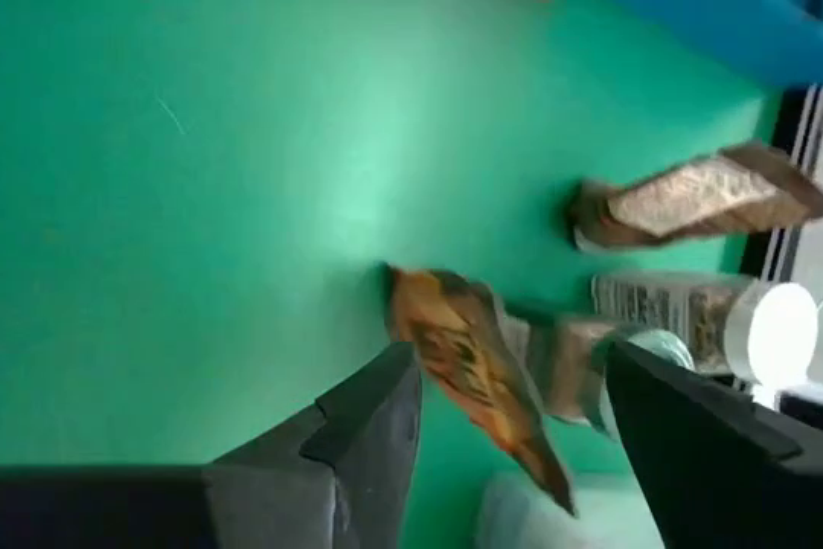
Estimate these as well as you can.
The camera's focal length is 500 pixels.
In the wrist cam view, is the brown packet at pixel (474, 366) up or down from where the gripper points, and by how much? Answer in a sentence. From the hand camera's perspective, the brown packet at pixel (474, 366) is offset from the gripper centerline by 3.2 centimeters down.
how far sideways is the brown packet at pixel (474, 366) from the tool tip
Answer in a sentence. The TCP must translate sideways to align with the brown packet at pixel (474, 366), by 1.2 centimeters left.
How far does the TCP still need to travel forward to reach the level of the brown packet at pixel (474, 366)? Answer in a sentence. Counting only the direction the gripper points, the brown packet at pixel (474, 366) is ahead of the jaw tips by 5.1 centimeters.
